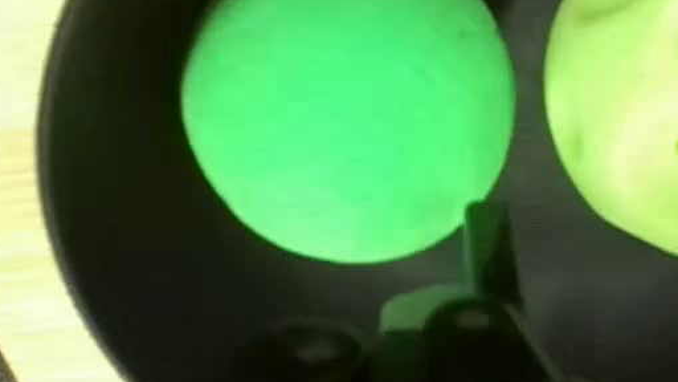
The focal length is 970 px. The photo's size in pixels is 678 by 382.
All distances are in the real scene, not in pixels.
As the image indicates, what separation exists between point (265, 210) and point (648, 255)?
106 millimetres

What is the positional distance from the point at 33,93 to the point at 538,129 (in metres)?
0.11

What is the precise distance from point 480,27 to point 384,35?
0.02 m

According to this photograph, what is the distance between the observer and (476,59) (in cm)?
16.3

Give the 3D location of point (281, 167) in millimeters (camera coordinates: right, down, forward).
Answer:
(-9, -4, 164)

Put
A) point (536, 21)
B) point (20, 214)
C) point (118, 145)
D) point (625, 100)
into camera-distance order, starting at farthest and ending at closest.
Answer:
point (20, 214), point (536, 21), point (118, 145), point (625, 100)

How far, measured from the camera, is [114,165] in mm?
172

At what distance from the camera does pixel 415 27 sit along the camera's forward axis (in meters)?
0.16

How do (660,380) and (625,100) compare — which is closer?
(625,100)

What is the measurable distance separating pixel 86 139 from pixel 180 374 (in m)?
0.05

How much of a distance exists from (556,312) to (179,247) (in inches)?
3.79

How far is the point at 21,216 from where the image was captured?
0.841ft

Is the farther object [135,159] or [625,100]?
[135,159]

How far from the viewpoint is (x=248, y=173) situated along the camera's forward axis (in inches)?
6.56

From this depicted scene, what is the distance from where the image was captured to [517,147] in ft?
0.72

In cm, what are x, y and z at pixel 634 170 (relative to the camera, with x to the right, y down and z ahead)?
(4.8, -0.3, 15.4)

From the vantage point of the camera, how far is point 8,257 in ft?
0.87

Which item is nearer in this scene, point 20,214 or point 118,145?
point 118,145

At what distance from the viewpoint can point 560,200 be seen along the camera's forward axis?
225mm

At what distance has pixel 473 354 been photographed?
0.11 m

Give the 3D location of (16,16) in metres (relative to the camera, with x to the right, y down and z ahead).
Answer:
(-0.068, -0.037, 0.223)

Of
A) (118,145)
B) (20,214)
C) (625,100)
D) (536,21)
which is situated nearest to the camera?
(625,100)
